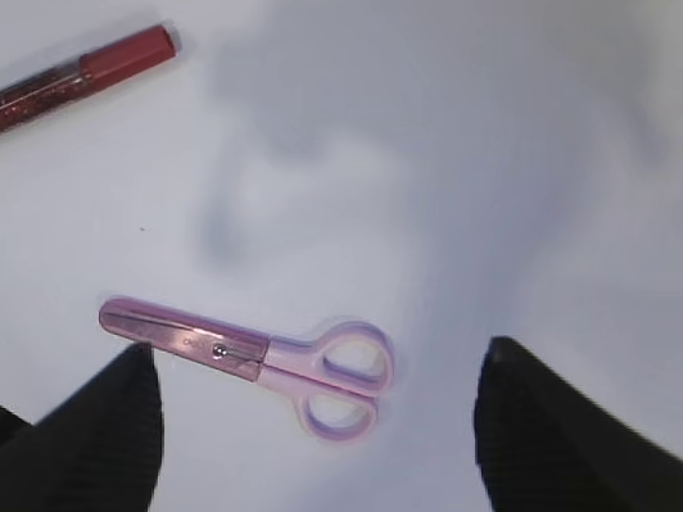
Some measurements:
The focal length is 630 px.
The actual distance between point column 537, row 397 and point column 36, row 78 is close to 21.0 cm.
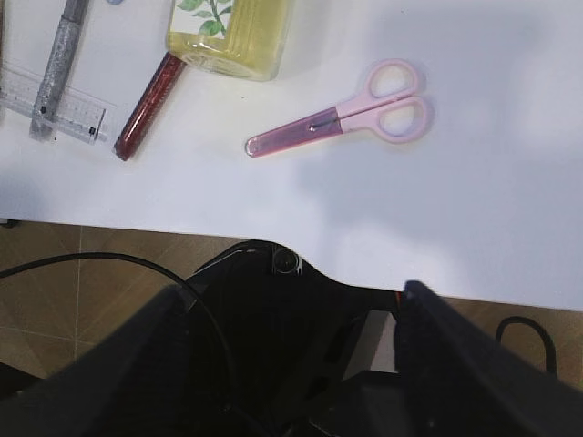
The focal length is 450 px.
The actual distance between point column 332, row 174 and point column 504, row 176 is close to 10.5 cm.
